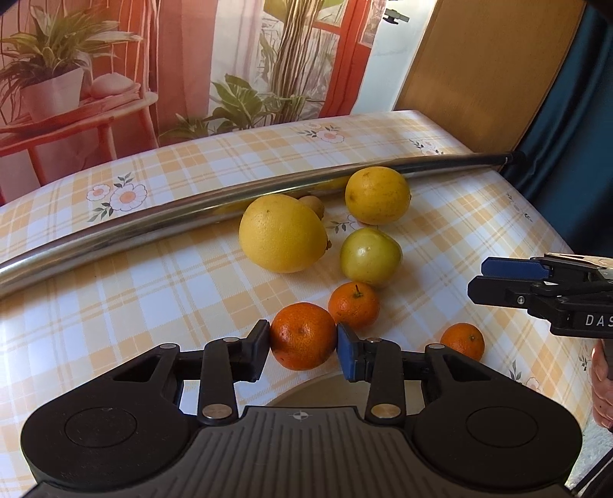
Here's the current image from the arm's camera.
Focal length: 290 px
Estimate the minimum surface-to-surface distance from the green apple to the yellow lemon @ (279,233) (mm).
13
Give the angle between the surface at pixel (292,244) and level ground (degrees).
55
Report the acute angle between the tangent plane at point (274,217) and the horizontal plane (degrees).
24
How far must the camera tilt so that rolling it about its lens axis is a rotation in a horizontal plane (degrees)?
41
